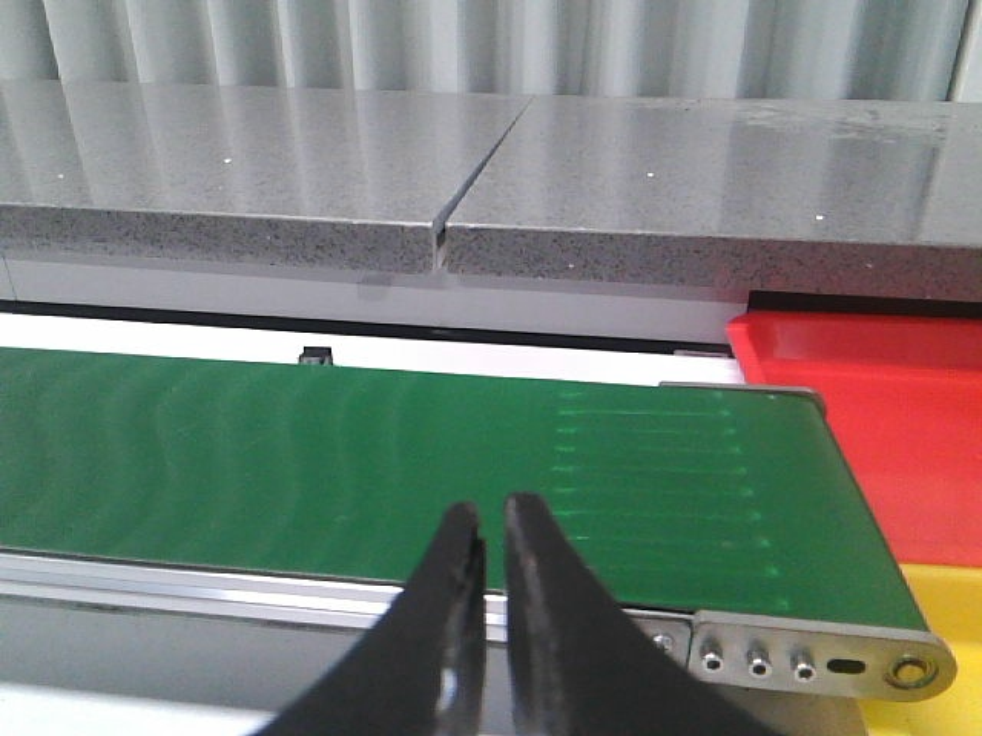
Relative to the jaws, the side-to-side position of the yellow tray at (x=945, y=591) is 18.9 centimeters to the right.
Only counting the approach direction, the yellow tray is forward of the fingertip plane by 16.8 centimeters.
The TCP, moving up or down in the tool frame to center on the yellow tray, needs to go 13.6 centimeters down.
